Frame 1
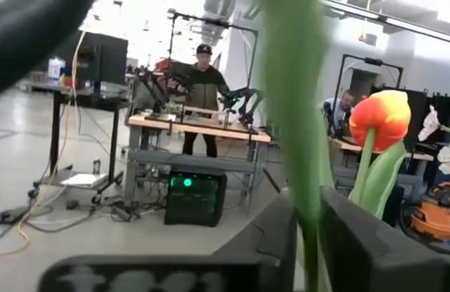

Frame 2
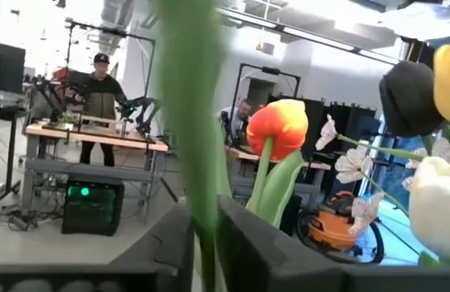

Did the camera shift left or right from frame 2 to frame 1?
left
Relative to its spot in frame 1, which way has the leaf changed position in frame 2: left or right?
left
